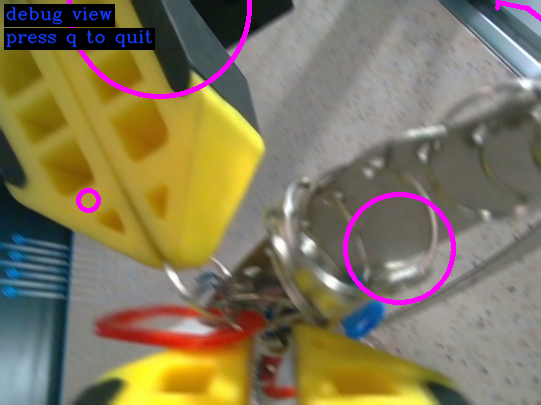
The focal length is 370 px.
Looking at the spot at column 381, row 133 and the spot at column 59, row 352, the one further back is the spot at column 59, row 352.
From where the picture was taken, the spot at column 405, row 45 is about 11.2 inches away.
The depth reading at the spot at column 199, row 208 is 3.0 inches.
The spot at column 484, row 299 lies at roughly 7.8 inches from the camera.
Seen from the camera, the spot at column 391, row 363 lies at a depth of 2.7 inches.
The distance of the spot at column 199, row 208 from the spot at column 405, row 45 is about 10.6 inches.
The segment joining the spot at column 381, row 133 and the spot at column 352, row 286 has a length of 8.5 inches.
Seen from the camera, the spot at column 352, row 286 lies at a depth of 3.3 inches.
